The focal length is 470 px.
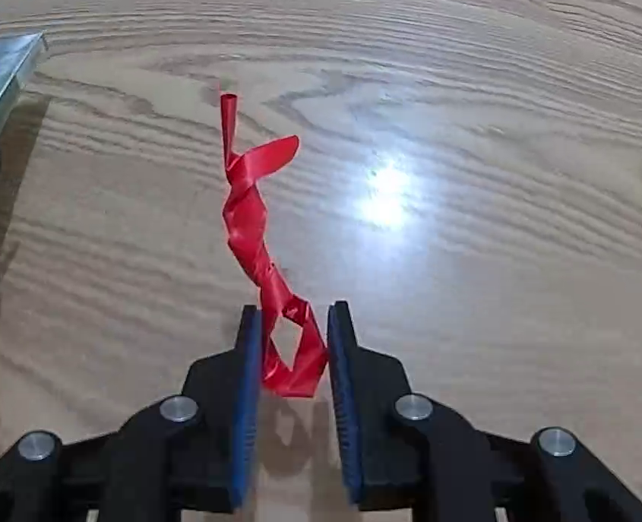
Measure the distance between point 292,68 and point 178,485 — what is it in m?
0.210

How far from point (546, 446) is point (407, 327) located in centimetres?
10.6

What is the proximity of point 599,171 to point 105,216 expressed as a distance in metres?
0.235

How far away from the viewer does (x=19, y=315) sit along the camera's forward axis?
17.7cm

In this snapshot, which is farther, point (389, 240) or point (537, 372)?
point (389, 240)

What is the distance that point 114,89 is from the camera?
0.226 meters

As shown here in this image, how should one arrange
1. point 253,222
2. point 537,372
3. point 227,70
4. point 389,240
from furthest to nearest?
point 227,70, point 389,240, point 537,372, point 253,222

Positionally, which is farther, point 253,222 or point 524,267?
point 524,267

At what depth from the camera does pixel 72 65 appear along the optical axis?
0.237 m

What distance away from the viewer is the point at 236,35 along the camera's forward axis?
9.36 inches

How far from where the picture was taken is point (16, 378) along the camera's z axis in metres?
0.167

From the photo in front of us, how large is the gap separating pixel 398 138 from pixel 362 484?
168 mm

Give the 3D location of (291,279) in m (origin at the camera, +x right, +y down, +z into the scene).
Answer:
(-0.011, 0.007, 0.182)

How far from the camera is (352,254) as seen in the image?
7.27 inches

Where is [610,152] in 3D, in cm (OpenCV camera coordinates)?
(14.8, -5.0, 19.9)

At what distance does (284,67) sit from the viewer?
226 millimetres

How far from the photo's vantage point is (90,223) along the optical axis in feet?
0.638

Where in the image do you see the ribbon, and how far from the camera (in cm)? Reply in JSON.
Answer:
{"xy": [271, 272], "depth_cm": 12.3}
